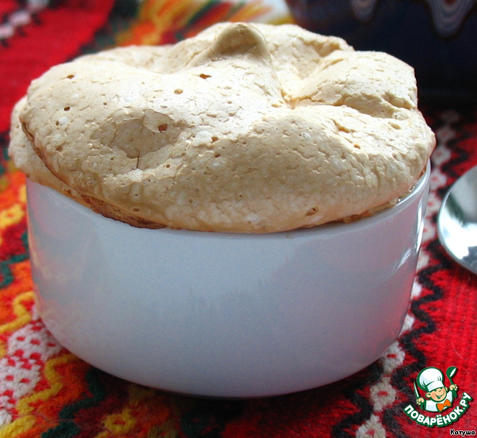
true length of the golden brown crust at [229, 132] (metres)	0.095
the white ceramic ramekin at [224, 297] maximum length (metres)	0.085
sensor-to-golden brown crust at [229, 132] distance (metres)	0.223
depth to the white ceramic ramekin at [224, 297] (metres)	0.225
